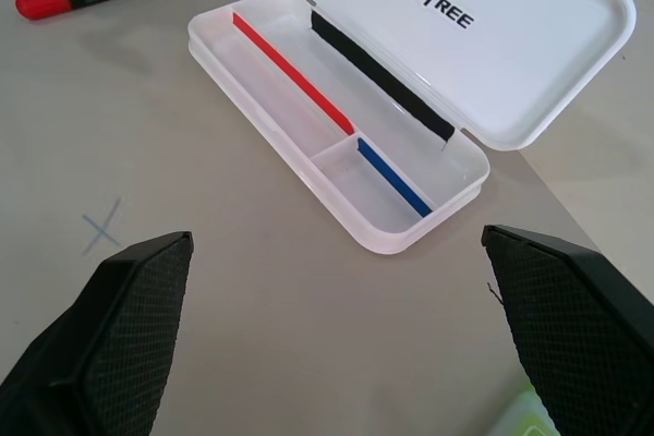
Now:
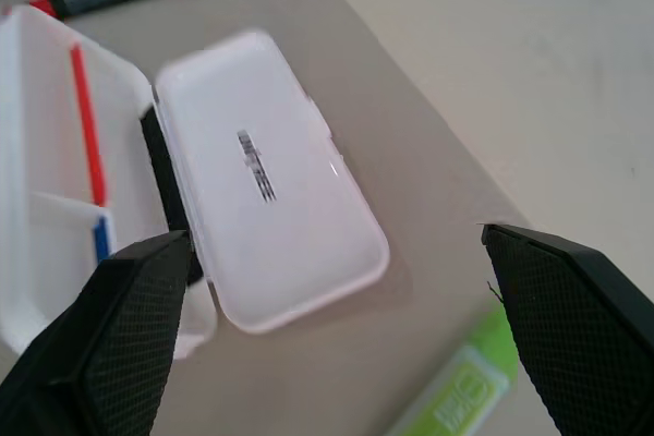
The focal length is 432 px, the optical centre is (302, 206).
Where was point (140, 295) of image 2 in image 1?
on the gripper
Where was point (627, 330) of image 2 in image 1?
on the gripper
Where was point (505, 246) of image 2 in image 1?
on the gripper
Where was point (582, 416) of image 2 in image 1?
on the gripper
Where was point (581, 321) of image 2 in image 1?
on the gripper
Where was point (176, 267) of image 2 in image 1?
on the gripper
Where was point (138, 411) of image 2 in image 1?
on the gripper
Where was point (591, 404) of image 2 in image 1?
on the gripper
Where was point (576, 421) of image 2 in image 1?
on the gripper
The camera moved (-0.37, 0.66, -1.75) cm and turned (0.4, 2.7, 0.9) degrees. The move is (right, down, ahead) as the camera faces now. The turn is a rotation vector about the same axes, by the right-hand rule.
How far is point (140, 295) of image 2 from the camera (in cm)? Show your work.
Same point in image 1: it moves with the camera, so can't triangulate
Depth by eye ≈ 7.1 cm
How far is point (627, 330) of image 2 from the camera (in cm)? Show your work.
Same point in image 1: it moves with the camera, so can't triangulate
Depth by eye ≈ 5.8 cm
